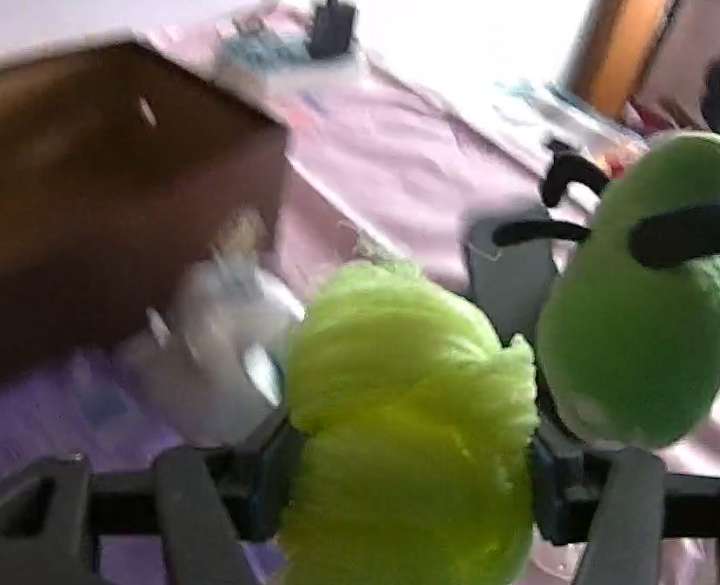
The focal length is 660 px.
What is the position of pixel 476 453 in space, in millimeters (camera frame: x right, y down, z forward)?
(20, 29, 115)

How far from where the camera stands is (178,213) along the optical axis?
1.117ft

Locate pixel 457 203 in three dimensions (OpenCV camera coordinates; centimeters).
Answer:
(8.8, -8.1, 59.2)

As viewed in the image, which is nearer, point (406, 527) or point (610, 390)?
point (406, 527)

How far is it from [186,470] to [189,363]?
22.0 centimetres

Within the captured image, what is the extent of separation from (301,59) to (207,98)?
274 mm

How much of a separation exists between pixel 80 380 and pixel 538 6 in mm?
1372

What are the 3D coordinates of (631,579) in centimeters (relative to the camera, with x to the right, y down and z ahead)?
(2.9, 3.2, 6.4)

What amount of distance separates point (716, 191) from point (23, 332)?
316mm

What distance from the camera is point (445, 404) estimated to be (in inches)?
4.67

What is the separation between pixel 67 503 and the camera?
8.4 cm

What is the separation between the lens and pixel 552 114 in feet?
3.45

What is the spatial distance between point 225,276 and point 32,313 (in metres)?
0.10

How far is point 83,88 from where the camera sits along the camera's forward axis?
48.1 centimetres

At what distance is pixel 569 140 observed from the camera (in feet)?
3.26

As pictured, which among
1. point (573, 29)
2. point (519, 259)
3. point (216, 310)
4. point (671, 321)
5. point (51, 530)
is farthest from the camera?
point (573, 29)

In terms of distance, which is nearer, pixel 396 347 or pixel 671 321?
pixel 396 347

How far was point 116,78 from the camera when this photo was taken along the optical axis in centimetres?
50.1

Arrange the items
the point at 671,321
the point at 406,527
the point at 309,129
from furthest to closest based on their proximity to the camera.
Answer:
1. the point at 309,129
2. the point at 671,321
3. the point at 406,527

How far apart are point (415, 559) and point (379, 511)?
1.1cm

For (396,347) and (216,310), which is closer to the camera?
(396,347)

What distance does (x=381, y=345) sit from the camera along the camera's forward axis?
12.3cm

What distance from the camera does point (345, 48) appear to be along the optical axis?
70.0cm
